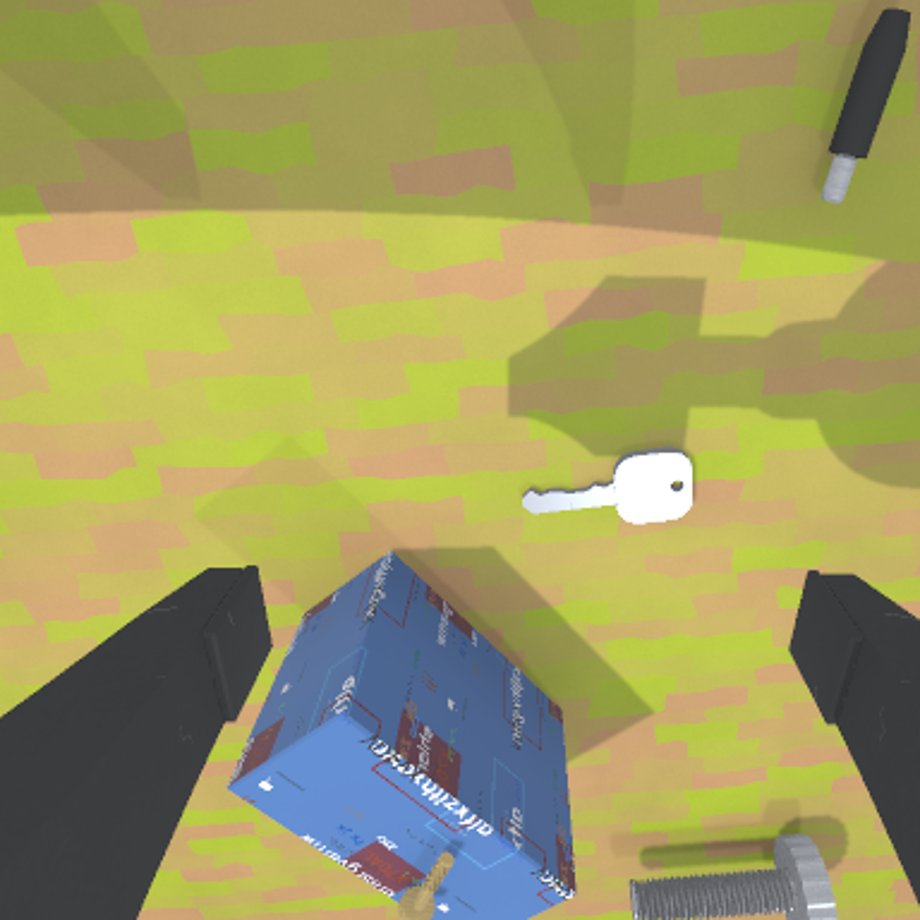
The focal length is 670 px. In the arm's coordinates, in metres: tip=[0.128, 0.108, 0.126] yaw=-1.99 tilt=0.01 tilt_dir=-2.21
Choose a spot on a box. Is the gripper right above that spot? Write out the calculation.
Box: at (415, 753)
Where the gripper would land: (526, 404)
Gap right in the picture ≈ -0.027 m
Gap up in the picture ≈ -0.069 m
Picture right, in the arm's axes = (cos(yaw), sin(yaw)) = (cos(-1.99), sin(-1.99)) = (-0.407, -0.913)
Picture up, in the arm's axes = (-sin(yaw), cos(yaw)) = (0.913, -0.407)
Move = gap right × picture right + gap up × picture up = -0.027 × (-0.407, -0.913) + (-0.069) × (0.913, -0.407) = (-0.052, 0.053) m
Goal = tip + move = (0.128, 0.108) + (-0.052, 0.053) = (0.076, 0.161) m
Length of the move = √((-0.052)² + 0.053²) = 0.074 m
Lined up (within 0.02 m)? 0.074 ≥ 0.02, so no
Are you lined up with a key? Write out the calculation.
Key: at (628, 489)
Where the gripper would land: (526, 404)
Gap right in the picture ≈ 0.032 m
Gap up in the picture ≈ -0.026 m
Picture right, in the arm's axes = (cos(yaw), sin(yaw)) = (cos(-1.99), sin(-1.99)) = (-0.407, -0.913)
Picture up, in the arm's axes = (-sin(yaw), cos(yaw)) = (0.913, -0.407)
Move = gap right × picture right + gap up × picture up = 0.032 × (-0.407, -0.913) + (-0.026) × (0.913, -0.407) = (-0.037, -0.019) m
Goal = tip + move = (0.128, 0.108) + (-0.037, -0.019) = (0.091, 0.089) m
Length of the move = √((-0.037)² + (-0.019)²) = 0.042 m
Lined up (within 0.02 m)? 0.042 ≥ 0.02, so no
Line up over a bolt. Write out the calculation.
Bolt: at (422, 897)
Where the gripper would land: (526, 404)
Gap right in the picture ≈ -0.027 m
Gap up in the picture ≈ -0.109 m
Picture right, in the arm's axes = (cos(yaw), sin(yaw)) = (cos(-1.99), sin(-1.99)) = (-0.407, -0.913)
Picture up, in the arm's axes = (-sin(yaw), cos(yaw)) = (0.913, -0.407)
Move = gap right × picture right + gap up × picture up = -0.027 × (-0.407, -0.913) + (-0.109) × (0.913, -0.407) = (-0.089, 0.069) m
Goal = tip + move = (0.128, 0.108) + (-0.089, 0.069) = (0.039, 0.177) m
Length of the move = √((-0.089)² + 0.069²) = 0.113 m
Already lined up (within 0.02 m)? 0.113 ≥ 0.02, so no
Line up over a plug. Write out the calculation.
Plug: at (866, 99)
Where the gripper would land: (526, 404)
Gap right in the picture ≈ 0.078 m
Gap up in the picture ≈ 0.080 m
Picture right, in the arm's axes = (cos(yaw), sin(yaw)) = (cos(-1.99), sin(-1.99)) = (-0.407, -0.913)
Picture up, in the arm's axes = (-sin(yaw), cos(yaw)) = (0.913, -0.407)
Move = gap right × picture right + gap up × picture up = 0.078 × (-0.407, -0.913) + 0.080 × (0.913, -0.407) = (0.041, -0.104) m
Goal = tip + move = (0.128, 0.108) + (0.041, -0.104) = (0.169, 0.004) m
Length of the move = √(0.041² + (-0.104)²) = 0.112 m
Already lined up (within 0.02 m)? 0.112 ≥ 0.02, so no
